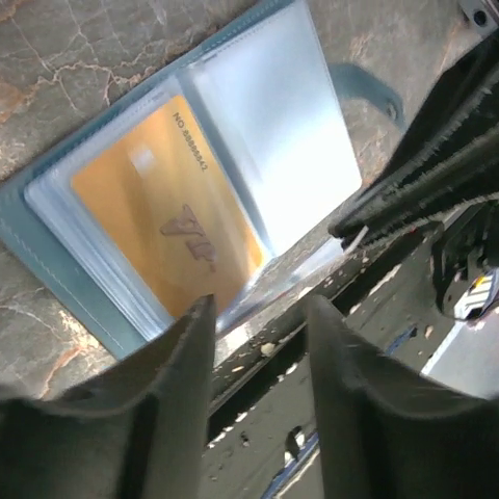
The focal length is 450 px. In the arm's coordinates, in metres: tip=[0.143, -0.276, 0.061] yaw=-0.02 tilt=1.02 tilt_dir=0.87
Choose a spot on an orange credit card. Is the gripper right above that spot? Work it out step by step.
Orange credit card: at (154, 189)
Where the gripper would land: (184, 285)
Gap right in the picture ≈ -0.013 m
Gap up in the picture ≈ 0.039 m
Picture right, in the arm's axes = (cos(yaw), sin(yaw)) = (cos(-0.02), sin(-0.02)) = (1.000, -0.020)
Picture up, in the arm's axes = (-sin(yaw), cos(yaw)) = (0.020, 1.000)
Move = gap right × picture right + gap up × picture up = -0.013 × (1.000, -0.020) + 0.039 × (0.020, 1.000) = (-0.012, 0.039) m
New position = tip + move = (0.143, -0.276) + (-0.012, 0.039) = (0.131, -0.237) m
Distance to move = √((-0.012)² + 0.039²) = 0.041 m
Lined up (within 0.02 m)? 0.041 ≥ 0.02, so no
